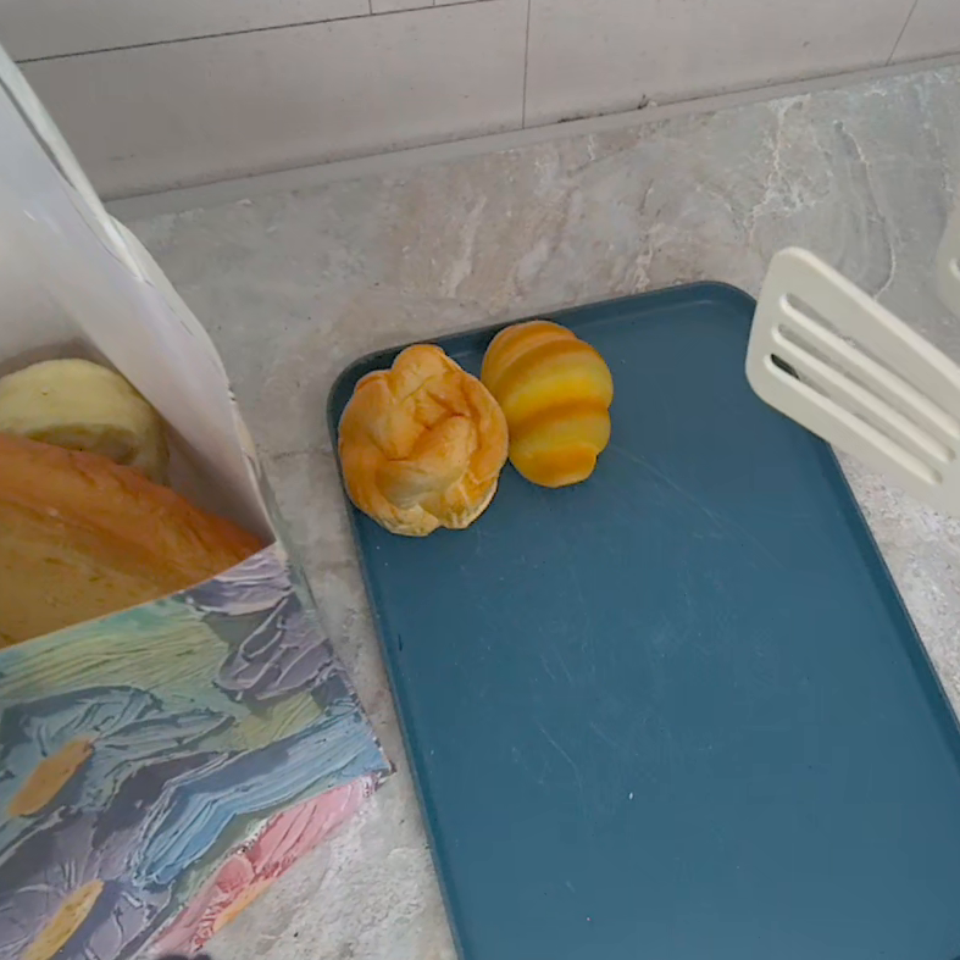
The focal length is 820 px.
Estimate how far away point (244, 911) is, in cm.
36.1
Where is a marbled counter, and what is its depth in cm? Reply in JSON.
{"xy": [606, 168], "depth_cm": 55.2}
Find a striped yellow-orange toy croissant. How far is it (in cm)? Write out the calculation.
Pixel: (548, 404)
Edges: (528, 323), (580, 481)
Apparent size = sqrt((580 - 528)**2 + (481 - 323)**2) = 166 px
Actual size ~ 8.3 cm
Distance = focal length * actual size / apparent size = 820 * 8.3 / 166 = 41.0 cm
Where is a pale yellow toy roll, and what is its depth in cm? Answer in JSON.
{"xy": [72, 404], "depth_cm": 28.9}
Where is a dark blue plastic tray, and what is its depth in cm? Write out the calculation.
Pixel: (670, 739)
Edges: (421, 811), (898, 591)
Apparent size = sqrt((898 - 421)**2 + (811 - 591)**2) = 525 px
Actual size ~ 27.3 cm
Distance = focal length * actual size / apparent size = 820 * 27.3 / 525 = 42.6 cm
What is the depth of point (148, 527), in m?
0.26
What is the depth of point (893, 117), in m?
0.61
